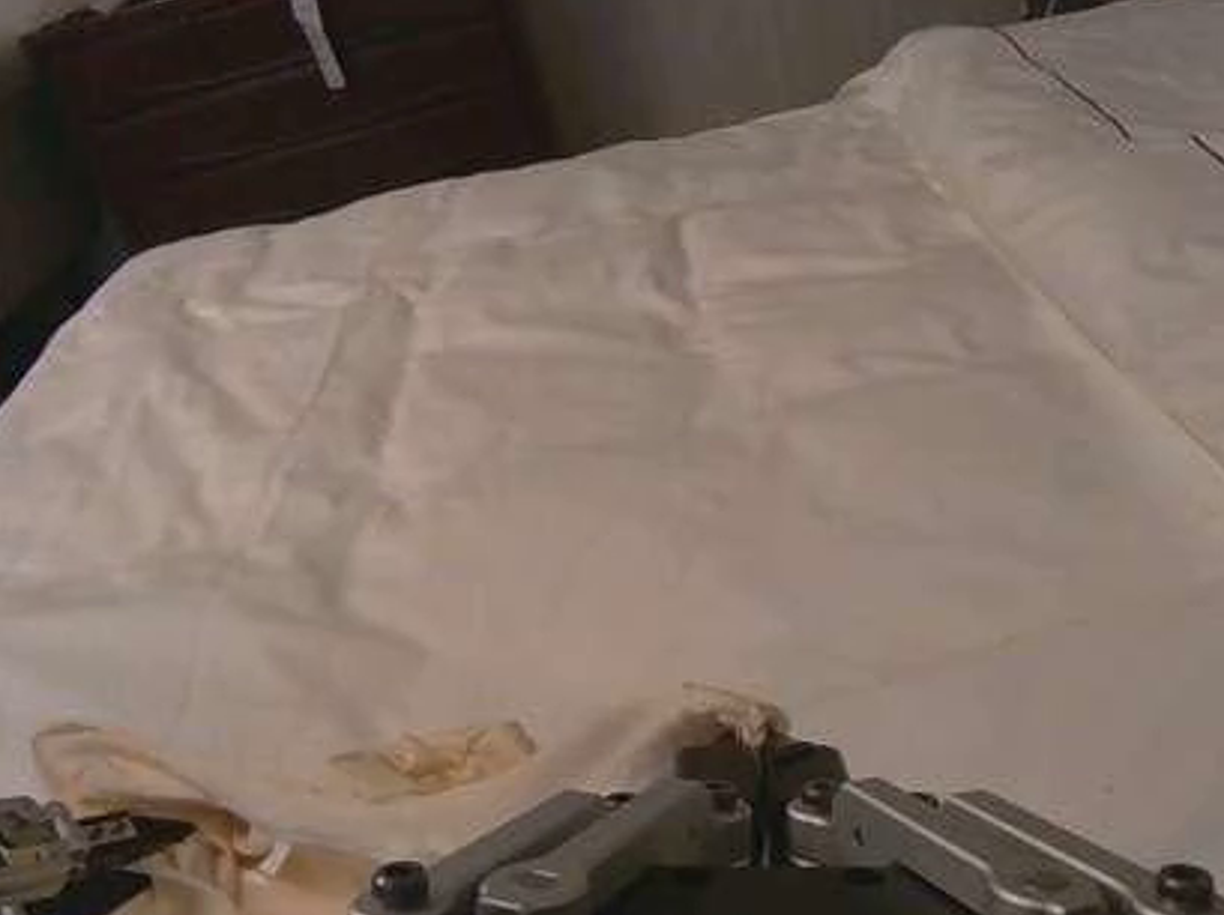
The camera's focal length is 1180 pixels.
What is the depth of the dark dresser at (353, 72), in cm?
299.3
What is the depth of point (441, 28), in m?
2.901
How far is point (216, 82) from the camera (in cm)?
290.9
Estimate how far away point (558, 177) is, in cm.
156.6
